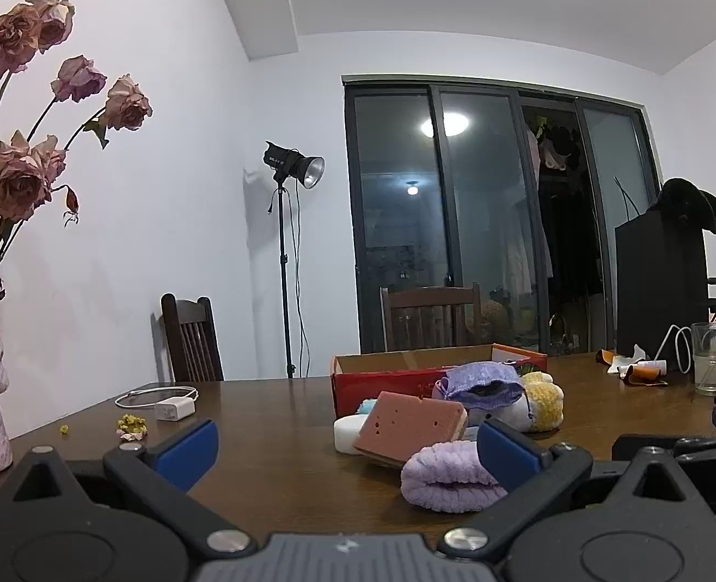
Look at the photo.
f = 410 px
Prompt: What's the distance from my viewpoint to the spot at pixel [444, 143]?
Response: Approximately 242.0 cm.

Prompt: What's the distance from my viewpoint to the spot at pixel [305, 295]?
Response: Approximately 223.5 cm.

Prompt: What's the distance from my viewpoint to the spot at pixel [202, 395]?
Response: Approximately 78.7 cm.

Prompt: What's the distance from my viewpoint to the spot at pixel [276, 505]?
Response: Approximately 30.6 cm.

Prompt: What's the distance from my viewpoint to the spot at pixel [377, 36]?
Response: Approximately 232.6 cm.

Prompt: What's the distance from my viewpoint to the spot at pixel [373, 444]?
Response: Approximately 37.5 cm.

